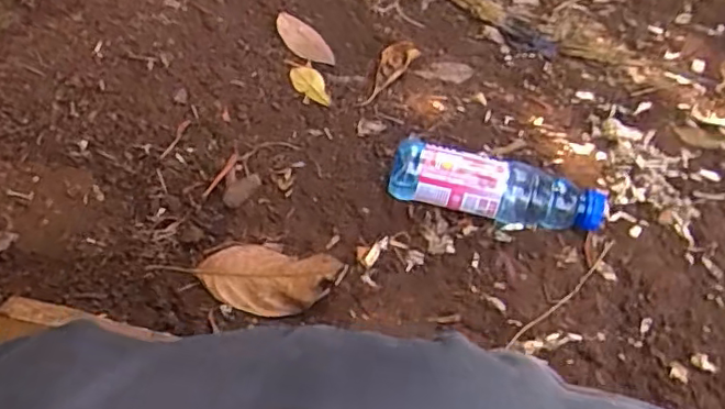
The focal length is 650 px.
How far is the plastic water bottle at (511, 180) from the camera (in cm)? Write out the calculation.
Endpoints: (391, 163), (605, 218)
True size ≈ 23.1 cm
Size in pixels = √((605 − 391)² + (218 − 163)²) = 221 px
Depth = focal length × true size / size in pixels = 650 × 23.1 / 221 = 67.9 cm
